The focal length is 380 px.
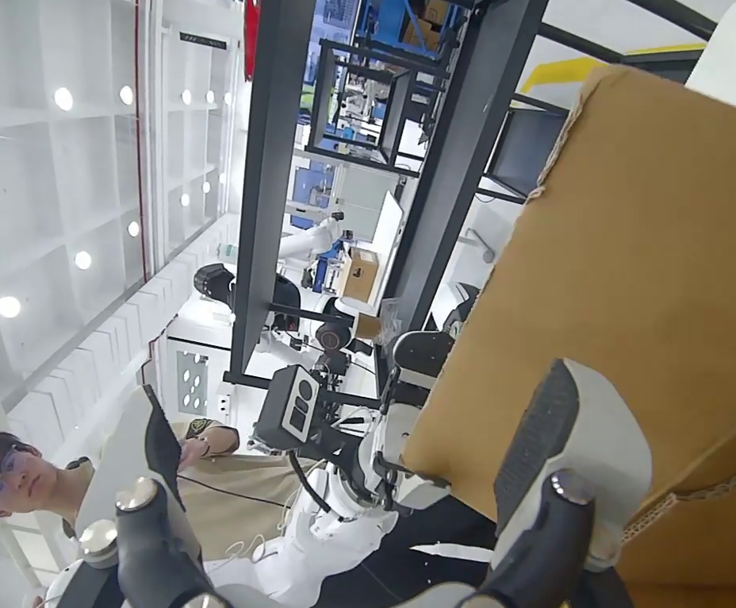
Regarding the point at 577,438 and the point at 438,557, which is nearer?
the point at 577,438

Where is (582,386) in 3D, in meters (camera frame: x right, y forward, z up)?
(0.046, 0.080, -0.018)

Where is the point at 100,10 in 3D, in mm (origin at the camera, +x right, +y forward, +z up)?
(-2783, 3995, 3056)

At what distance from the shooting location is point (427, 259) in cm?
70.3

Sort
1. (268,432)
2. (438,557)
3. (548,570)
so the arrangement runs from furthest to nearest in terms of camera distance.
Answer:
(438,557) > (268,432) > (548,570)

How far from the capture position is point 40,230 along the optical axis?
3.818 metres

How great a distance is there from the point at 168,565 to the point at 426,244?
2.346ft

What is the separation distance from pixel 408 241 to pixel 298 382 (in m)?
0.633

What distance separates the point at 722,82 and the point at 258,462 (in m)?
0.983

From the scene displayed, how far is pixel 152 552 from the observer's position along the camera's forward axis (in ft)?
0.213

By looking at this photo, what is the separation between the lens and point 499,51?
0.572 meters

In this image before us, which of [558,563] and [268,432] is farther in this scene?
[268,432]

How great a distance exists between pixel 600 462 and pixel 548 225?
114 millimetres

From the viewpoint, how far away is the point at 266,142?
571 millimetres

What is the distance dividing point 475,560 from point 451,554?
0.069 metres

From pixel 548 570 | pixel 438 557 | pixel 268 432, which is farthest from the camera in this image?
pixel 438 557

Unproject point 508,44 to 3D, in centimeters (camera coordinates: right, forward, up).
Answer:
(19.2, 53.9, 35.2)

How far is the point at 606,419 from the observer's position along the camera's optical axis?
7.5 centimetres

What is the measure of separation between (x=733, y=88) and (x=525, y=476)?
18.58 inches

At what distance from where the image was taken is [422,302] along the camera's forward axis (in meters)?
0.694

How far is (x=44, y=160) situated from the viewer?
3.740m

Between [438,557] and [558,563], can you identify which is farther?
[438,557]

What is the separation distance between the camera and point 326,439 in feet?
1.115
